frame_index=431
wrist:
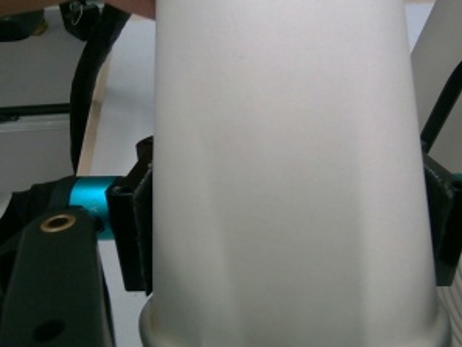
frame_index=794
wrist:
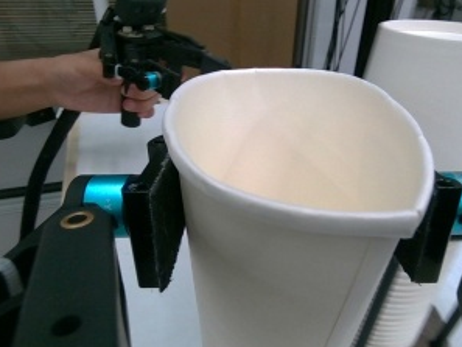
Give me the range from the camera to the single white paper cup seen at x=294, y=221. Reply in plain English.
5.9 cm or so.
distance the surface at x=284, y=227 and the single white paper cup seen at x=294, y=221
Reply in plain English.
It comes to 0.3 cm.
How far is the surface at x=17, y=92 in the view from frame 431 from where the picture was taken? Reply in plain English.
Roughly 149.2 cm.
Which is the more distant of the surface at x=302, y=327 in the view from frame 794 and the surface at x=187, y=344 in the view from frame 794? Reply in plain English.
The surface at x=187, y=344 in the view from frame 794 is deeper.
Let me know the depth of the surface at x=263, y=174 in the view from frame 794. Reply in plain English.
13.0 cm.
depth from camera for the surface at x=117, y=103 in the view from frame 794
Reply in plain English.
41.8 cm.
